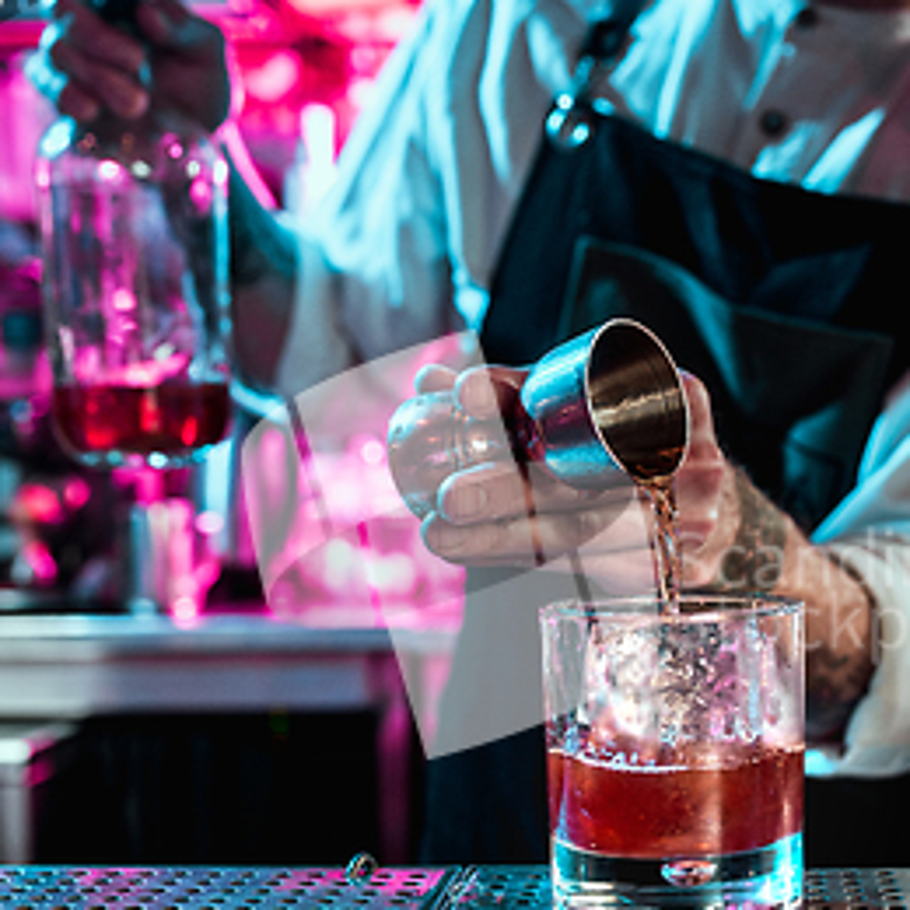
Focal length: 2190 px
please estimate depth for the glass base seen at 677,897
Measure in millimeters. 770mm
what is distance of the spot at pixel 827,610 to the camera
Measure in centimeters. 103.9cm
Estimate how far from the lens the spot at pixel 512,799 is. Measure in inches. 50.3in
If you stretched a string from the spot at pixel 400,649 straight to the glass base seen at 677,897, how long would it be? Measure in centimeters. 120.5cm
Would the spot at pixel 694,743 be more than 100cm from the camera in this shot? no
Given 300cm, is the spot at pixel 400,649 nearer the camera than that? yes
